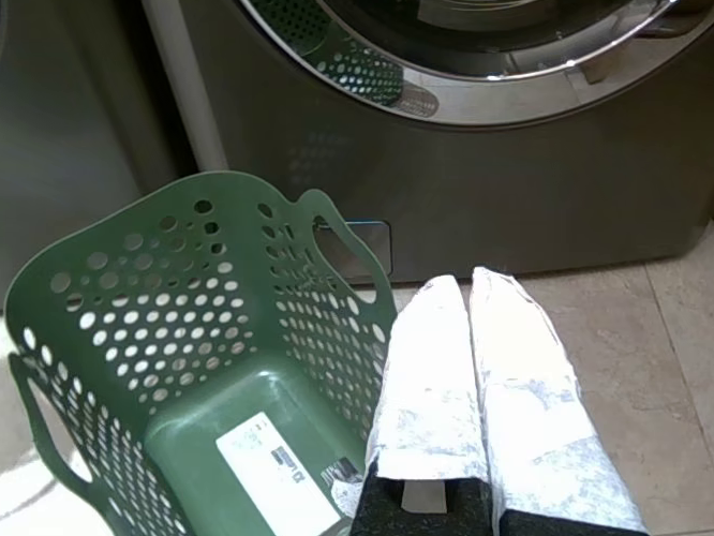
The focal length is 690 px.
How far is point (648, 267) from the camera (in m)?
0.979
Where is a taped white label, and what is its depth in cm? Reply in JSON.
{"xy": [294, 506], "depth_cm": 78.5}
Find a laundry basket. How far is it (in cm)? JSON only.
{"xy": [198, 338], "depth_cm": 80.5}
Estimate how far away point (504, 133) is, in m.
0.746
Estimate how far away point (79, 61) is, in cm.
65.8
